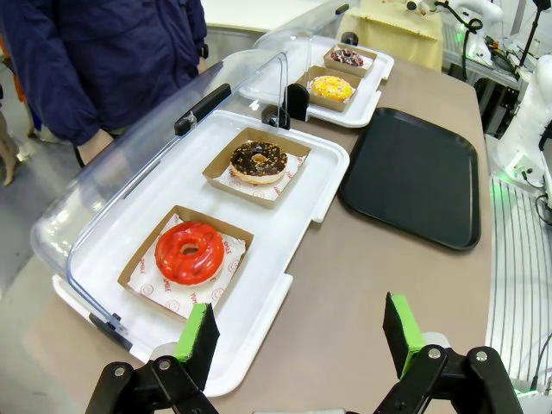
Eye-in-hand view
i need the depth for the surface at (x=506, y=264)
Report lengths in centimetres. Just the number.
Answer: 57.3
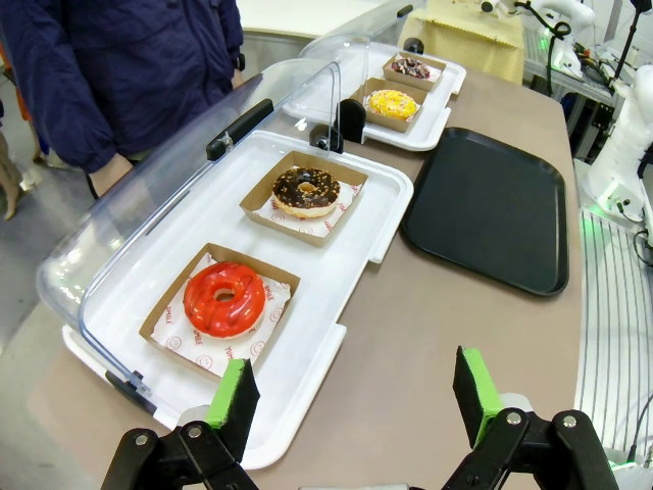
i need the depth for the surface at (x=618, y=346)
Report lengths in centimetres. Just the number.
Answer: 52.7
